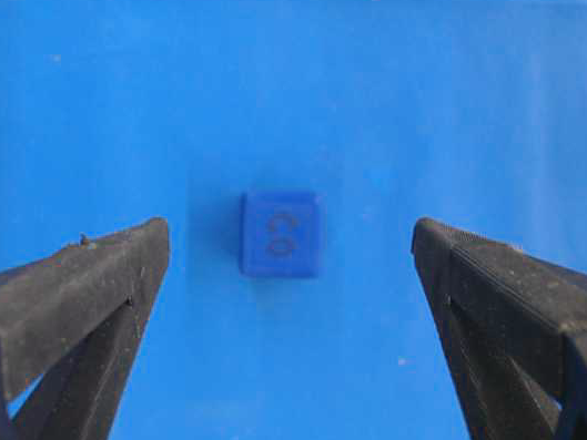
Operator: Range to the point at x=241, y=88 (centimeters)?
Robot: It's roughly 36.0 cm from the lens.
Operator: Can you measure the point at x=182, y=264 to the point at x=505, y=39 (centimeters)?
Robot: Somewhere around 20.2 cm.
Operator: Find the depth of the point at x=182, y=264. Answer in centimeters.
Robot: Roughly 36.1 cm.
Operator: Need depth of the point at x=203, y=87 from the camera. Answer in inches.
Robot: Around 14.1 in.
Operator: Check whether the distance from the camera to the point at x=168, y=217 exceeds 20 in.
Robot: No.
